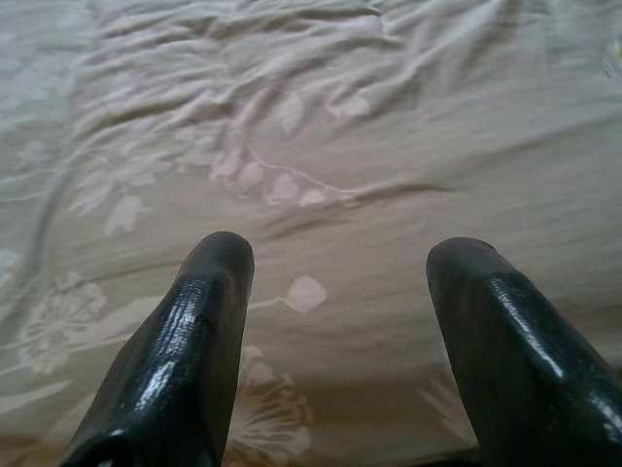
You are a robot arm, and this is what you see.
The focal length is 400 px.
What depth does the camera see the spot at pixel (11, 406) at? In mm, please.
Approx. 215 millimeters.
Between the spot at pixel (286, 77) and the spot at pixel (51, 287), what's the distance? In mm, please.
Approx. 227 millimeters.
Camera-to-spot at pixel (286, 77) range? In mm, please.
Approx. 315 millimeters.
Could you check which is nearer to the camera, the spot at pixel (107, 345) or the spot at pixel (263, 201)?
The spot at pixel (107, 345).
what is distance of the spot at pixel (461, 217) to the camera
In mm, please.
Approx. 231 millimeters.
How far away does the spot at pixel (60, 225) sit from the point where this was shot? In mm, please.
Approx. 271 millimeters.
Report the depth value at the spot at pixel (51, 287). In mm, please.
Approx. 247 millimeters.
